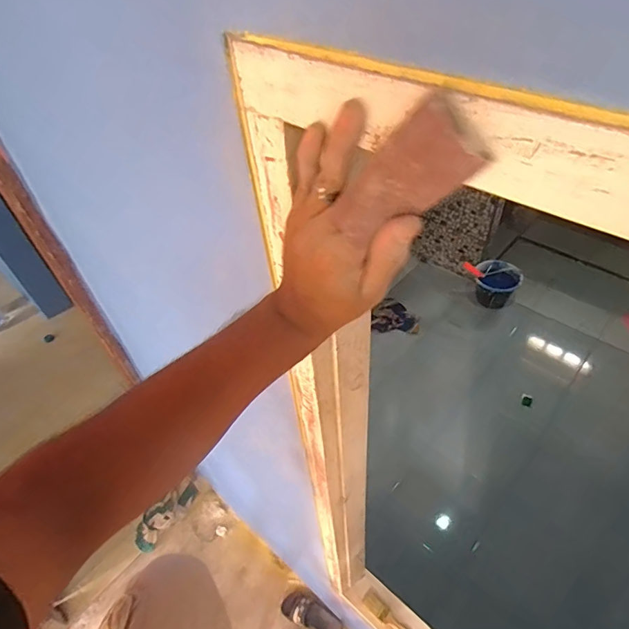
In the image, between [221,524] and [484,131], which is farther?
[221,524]

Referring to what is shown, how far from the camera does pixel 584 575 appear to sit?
2015mm

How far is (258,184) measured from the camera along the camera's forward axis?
0.37 meters

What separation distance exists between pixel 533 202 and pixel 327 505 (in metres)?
0.77

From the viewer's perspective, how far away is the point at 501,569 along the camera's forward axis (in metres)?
2.20

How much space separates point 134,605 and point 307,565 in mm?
1176

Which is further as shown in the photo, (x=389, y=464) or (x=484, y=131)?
(x=389, y=464)

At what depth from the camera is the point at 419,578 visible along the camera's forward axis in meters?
2.33

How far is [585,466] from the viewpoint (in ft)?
6.98

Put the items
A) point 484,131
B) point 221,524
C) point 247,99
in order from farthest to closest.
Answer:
point 221,524 → point 247,99 → point 484,131

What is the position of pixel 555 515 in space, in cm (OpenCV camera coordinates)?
(118.7, 98.9, 213.2)

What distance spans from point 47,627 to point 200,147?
191.9 centimetres

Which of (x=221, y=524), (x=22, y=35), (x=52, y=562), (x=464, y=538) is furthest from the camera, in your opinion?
(x=464, y=538)

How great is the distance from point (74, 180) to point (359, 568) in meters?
1.34

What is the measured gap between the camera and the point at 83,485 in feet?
0.95

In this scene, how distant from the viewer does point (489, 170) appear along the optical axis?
22.1 centimetres

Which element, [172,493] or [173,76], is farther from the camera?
[172,493]

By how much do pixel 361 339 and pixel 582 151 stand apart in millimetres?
393

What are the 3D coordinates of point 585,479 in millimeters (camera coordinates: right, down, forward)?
(1317, 802, 2107)

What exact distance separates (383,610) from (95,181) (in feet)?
4.74

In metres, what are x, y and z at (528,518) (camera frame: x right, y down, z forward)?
(1.089, 1.039, 2.203)

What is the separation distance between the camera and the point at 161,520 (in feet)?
6.50

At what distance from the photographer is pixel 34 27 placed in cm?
83.5
